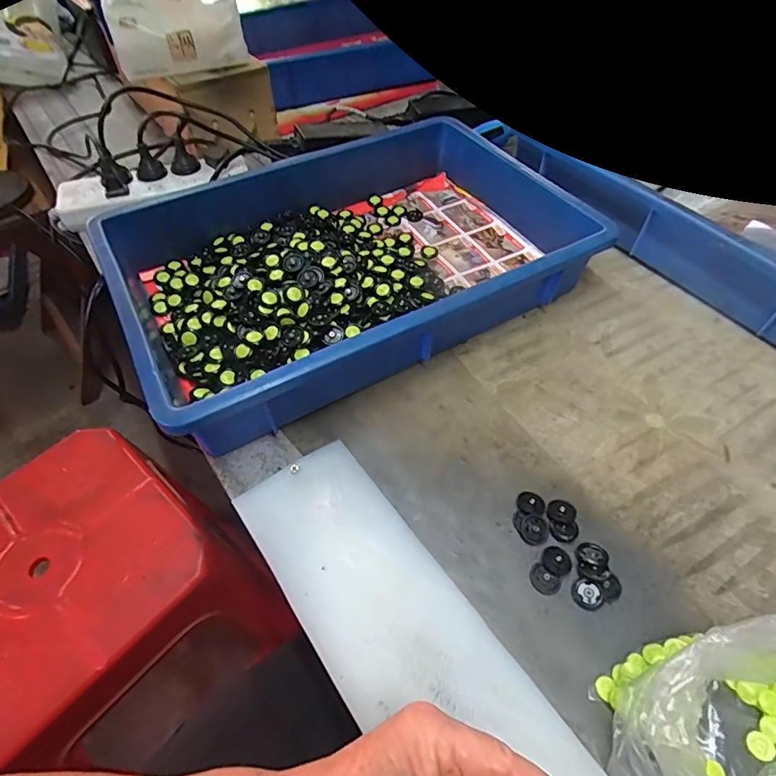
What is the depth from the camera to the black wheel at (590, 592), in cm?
30.3
